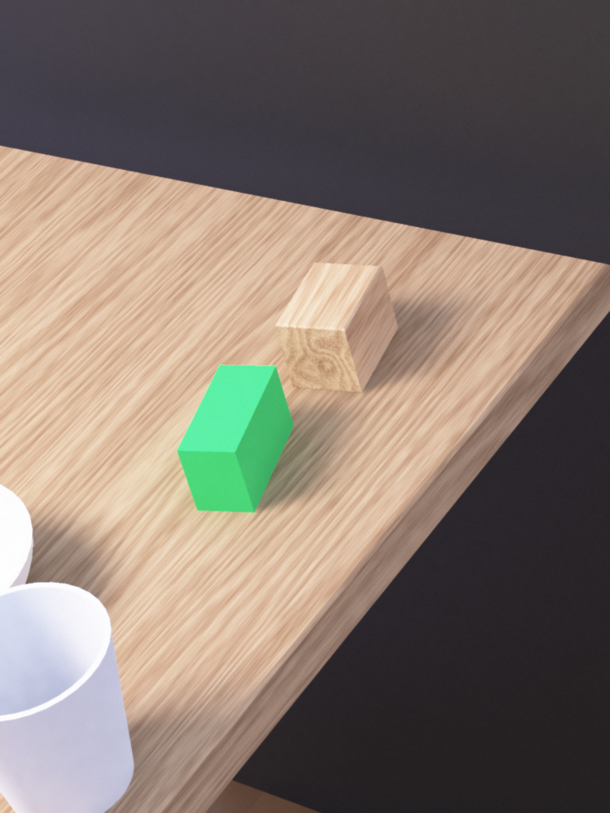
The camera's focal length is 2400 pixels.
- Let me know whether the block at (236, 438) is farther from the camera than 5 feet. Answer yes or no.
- no
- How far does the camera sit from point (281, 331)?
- 4.3 feet
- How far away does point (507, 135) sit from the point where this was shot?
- 4.7 feet
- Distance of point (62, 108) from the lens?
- 5.4 feet
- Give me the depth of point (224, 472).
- 4.1 feet
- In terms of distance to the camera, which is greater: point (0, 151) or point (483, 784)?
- point (483, 784)
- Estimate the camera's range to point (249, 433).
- 4.1 feet
